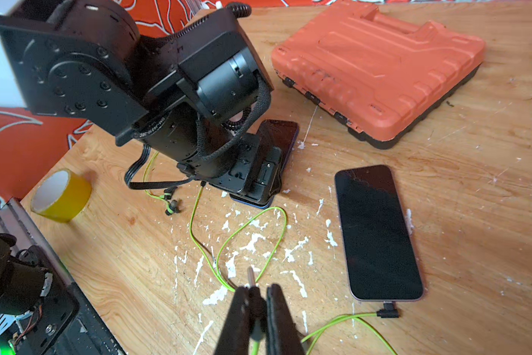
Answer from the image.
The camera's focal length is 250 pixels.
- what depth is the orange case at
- The z-distance from the camera to the orange case is 14.1 in.
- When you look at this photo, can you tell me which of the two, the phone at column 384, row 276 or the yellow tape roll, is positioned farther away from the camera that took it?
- Out of the phone at column 384, row 276 and the yellow tape roll, the one further from the camera is the yellow tape roll.
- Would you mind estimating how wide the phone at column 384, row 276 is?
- The width across the phone at column 384, row 276 works out to 2.8 in.
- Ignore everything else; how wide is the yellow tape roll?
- The real-world width of the yellow tape roll is close to 3.8 in.
